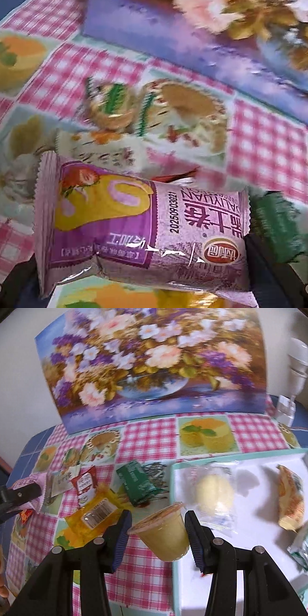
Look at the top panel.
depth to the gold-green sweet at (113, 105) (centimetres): 26.1
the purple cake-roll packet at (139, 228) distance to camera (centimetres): 9.0
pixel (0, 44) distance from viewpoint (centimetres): 30.6
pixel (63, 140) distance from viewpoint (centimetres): 24.0
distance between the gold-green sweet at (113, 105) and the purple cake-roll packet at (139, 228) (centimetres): 18.9
